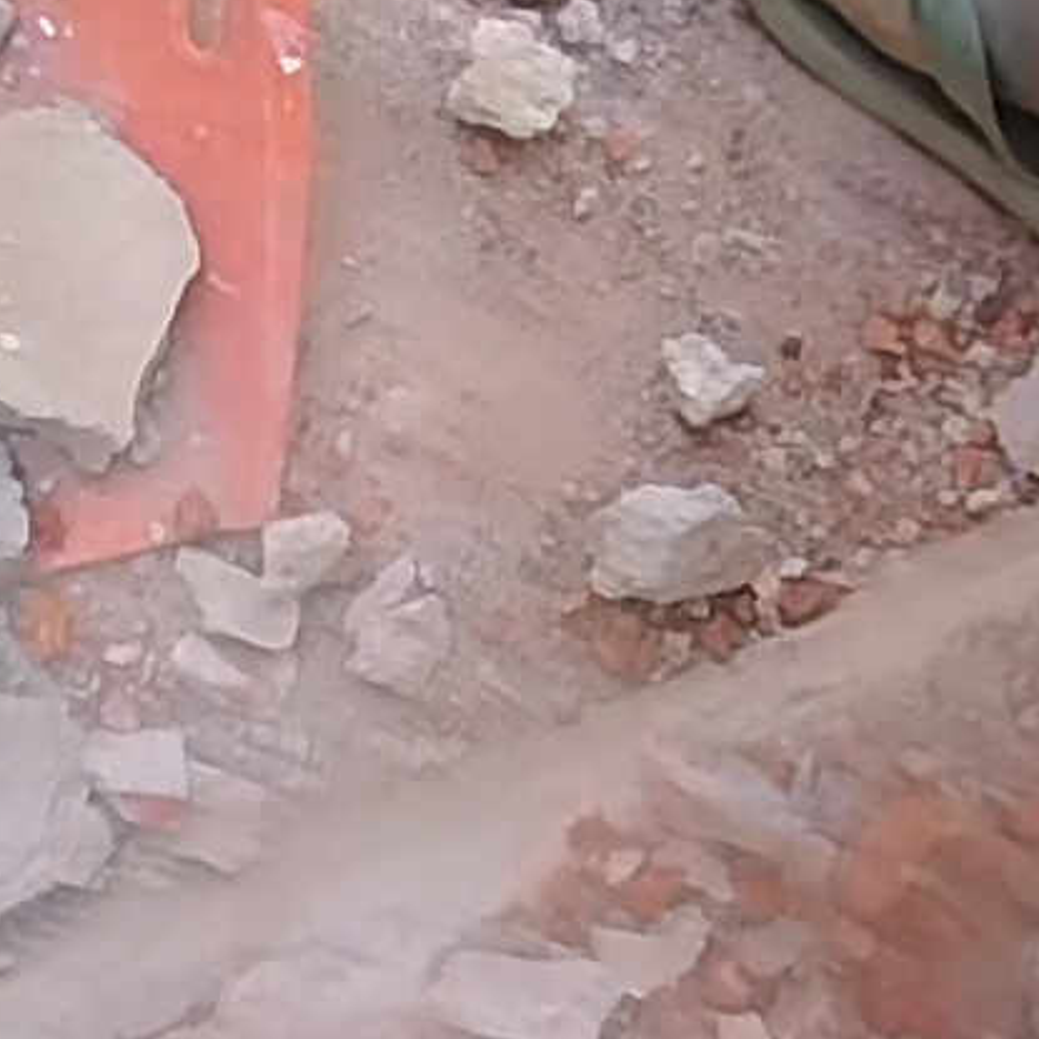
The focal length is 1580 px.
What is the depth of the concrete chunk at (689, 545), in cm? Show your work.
Edge pixels: (587, 545), (768, 545)
True size ≈ 6.4 cm
Apparent size = 768 - 587 = 181 px
Distance from the camera = focal length × true size / apparent size = 1580 × 6.4 / 181 = 55.9 cm
